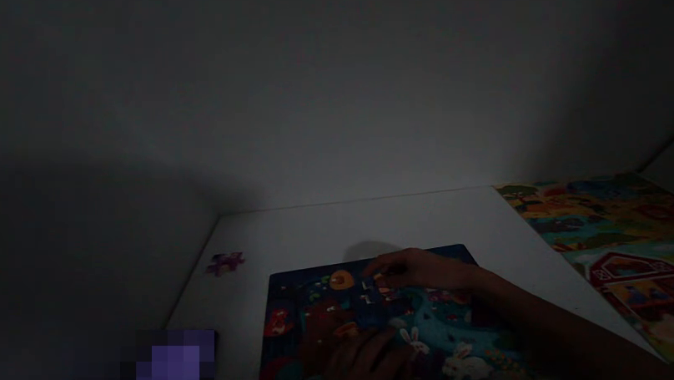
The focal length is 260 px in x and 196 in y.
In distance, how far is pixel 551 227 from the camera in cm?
38.9

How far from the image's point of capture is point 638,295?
0.260 metres

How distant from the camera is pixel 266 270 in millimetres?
411

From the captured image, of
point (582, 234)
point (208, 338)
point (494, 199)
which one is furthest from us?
point (494, 199)

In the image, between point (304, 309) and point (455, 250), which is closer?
point (304, 309)

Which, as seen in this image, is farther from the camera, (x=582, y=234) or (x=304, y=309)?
(x=582, y=234)

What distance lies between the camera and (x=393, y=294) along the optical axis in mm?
324

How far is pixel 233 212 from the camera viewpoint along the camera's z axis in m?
0.557

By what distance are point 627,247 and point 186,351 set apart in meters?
0.650

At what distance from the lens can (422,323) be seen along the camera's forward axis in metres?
0.280

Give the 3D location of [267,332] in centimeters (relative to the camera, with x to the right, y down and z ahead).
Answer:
(-8.9, 24.0, 31.4)

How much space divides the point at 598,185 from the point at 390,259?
0.526 metres

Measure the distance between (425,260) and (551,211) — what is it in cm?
31.8

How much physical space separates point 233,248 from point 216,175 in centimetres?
20.1

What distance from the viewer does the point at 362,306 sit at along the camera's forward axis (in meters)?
0.318

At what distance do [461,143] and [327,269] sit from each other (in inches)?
17.07

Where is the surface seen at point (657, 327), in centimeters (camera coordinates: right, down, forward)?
(37.6, 21.1, 22.1)

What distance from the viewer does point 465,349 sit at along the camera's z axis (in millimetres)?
242

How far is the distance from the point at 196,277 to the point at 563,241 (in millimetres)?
593

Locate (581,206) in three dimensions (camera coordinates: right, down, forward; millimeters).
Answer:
(458, 37, 424)

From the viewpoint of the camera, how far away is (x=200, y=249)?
49.1 centimetres

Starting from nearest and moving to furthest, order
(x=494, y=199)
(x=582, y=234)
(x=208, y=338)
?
(x=208, y=338), (x=582, y=234), (x=494, y=199)
